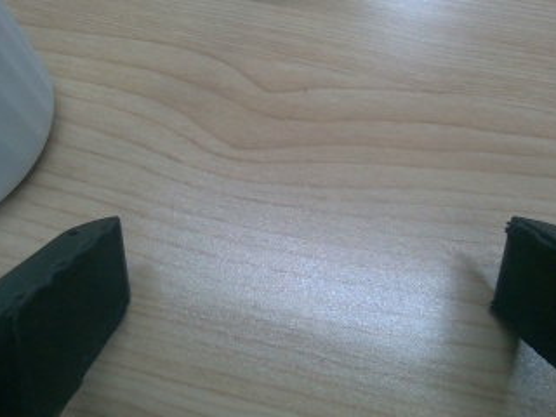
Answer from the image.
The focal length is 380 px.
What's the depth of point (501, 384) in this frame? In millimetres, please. approximately 87 millimetres
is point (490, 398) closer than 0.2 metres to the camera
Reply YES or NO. YES
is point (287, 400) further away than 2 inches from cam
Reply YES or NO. YES
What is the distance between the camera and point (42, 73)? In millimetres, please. approximately 117 millimetres
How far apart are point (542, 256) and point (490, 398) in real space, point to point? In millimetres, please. approximately 38 millimetres
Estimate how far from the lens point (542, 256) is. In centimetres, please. approximately 7 centimetres
